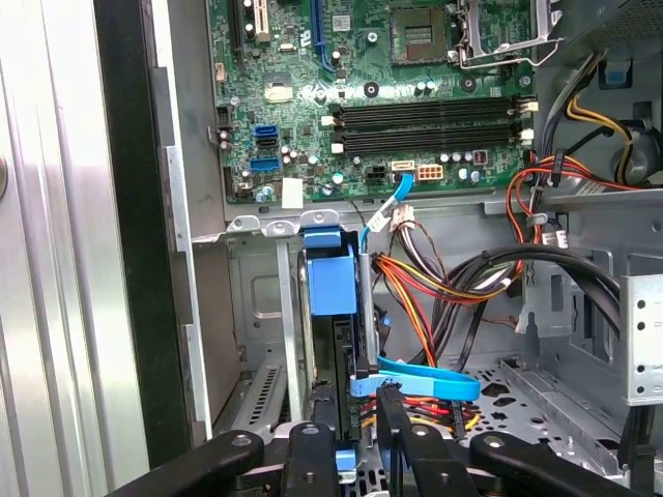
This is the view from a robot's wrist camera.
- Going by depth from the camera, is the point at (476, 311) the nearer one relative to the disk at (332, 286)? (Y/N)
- N
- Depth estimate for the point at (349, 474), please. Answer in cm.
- 19.5 cm
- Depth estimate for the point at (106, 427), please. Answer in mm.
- 362 mm
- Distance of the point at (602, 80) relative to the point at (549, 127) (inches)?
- 2.6 in
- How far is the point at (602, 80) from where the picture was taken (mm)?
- 326 mm
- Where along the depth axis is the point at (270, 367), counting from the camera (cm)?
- 34.0 cm
